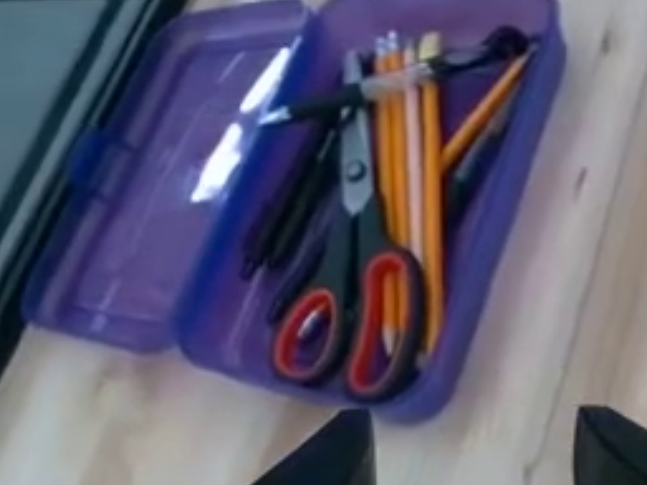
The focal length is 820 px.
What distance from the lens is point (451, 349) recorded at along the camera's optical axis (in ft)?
1.077

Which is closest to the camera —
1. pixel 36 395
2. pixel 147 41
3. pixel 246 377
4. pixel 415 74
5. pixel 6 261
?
pixel 246 377

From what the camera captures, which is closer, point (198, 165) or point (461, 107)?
point (461, 107)

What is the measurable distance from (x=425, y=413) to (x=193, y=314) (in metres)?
0.131

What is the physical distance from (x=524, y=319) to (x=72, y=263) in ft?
0.931

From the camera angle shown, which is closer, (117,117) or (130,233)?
(130,233)

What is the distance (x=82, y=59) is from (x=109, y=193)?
1.855 meters

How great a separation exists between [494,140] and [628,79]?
6.8 centimetres

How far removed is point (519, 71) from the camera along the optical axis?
1.299 ft

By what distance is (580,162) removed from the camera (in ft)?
1.208

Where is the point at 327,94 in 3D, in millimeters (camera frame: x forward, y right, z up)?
(419, 3, 73)

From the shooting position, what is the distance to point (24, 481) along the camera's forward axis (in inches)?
17.56

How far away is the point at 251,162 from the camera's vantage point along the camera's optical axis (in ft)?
1.390

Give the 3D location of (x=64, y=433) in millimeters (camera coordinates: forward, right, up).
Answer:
(447, -138, -103)

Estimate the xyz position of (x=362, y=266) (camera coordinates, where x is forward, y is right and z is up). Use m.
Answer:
(0.367, 0.018, -0.011)

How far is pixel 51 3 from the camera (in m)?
2.455

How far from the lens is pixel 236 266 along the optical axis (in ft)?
1.371

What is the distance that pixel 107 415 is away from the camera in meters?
0.438

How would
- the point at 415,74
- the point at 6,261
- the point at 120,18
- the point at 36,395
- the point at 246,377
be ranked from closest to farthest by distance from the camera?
the point at 246,377, the point at 415,74, the point at 36,395, the point at 6,261, the point at 120,18

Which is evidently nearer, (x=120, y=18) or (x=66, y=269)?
(x=66, y=269)

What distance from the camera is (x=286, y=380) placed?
1.200 ft

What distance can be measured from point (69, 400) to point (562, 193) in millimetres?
285

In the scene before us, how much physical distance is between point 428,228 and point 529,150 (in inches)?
2.30
